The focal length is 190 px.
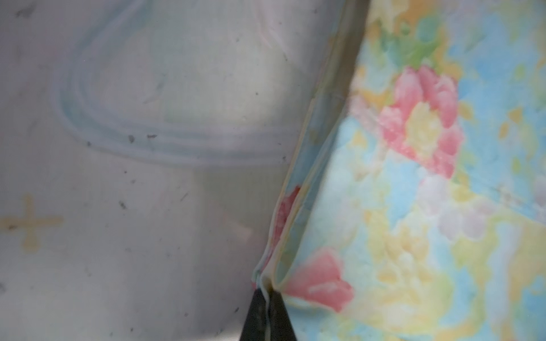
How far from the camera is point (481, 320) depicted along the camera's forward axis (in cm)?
8.6

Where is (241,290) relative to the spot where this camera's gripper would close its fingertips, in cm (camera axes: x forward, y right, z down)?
(0.3, -1.2, 0.0)

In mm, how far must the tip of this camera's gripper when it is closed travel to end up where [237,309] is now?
17

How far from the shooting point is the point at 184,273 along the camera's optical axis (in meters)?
0.094

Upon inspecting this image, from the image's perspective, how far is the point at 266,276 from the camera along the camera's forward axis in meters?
0.094

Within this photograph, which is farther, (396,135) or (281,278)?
(281,278)

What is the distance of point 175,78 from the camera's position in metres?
0.091

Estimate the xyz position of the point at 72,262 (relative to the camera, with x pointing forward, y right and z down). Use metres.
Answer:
(0.088, -0.089, 0.033)

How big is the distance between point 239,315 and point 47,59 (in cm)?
14.1

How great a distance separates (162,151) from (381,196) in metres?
0.098

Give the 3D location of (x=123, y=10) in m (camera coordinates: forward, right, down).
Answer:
(0.086, -0.064, -0.073)

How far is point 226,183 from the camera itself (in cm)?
9.5

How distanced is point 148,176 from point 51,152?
41mm

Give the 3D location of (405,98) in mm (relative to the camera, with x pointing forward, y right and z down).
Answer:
(74, 54, -31)

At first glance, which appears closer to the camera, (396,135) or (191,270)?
(396,135)

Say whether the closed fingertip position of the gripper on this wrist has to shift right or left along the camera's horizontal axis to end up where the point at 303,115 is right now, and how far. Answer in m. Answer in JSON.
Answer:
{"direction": "right", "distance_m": 0.019}

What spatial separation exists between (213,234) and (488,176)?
0.121 metres

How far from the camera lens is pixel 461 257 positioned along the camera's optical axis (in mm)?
82

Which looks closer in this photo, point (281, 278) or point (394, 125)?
point (394, 125)

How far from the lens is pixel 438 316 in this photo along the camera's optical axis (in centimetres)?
8.4

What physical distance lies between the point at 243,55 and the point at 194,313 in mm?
122

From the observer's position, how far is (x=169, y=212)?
92mm

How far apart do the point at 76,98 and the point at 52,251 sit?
66mm

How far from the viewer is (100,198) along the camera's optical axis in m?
0.088
